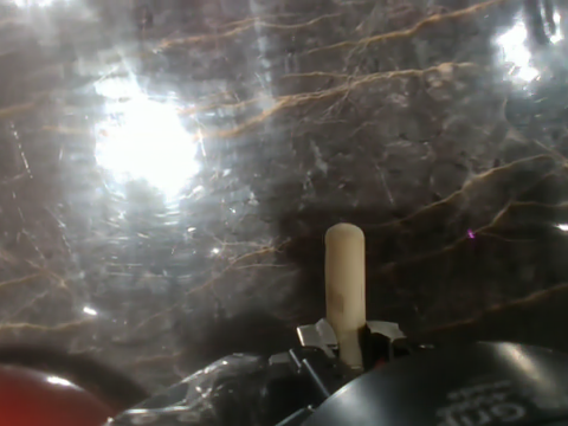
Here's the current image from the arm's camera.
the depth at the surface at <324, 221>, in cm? The depth is 26.8 cm.
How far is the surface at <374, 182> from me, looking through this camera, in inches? That's 10.6 in.
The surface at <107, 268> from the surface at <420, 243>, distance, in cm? I get 15.6 cm.
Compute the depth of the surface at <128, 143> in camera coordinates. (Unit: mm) It's about 256 mm away.
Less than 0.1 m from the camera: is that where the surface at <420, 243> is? No
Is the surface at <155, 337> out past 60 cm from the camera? No
